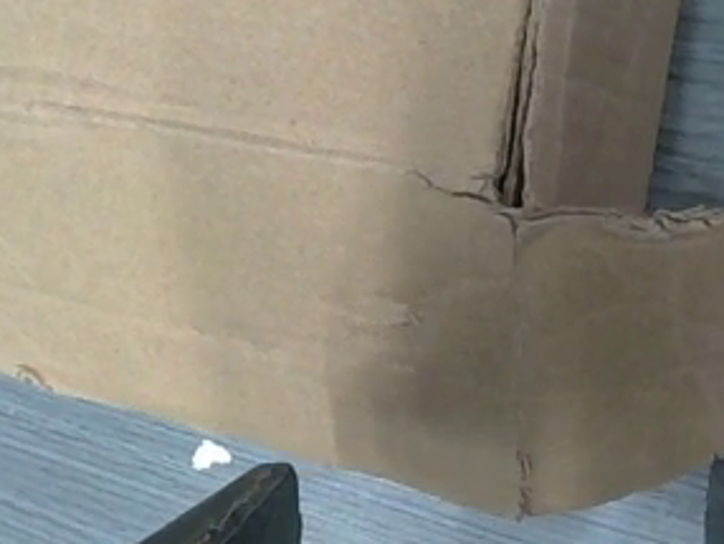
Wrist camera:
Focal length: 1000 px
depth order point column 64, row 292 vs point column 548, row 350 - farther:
point column 64, row 292
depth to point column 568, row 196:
13.8 cm
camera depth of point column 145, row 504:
24.5 cm
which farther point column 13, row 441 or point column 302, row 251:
point column 13, row 441
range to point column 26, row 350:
19.2 cm
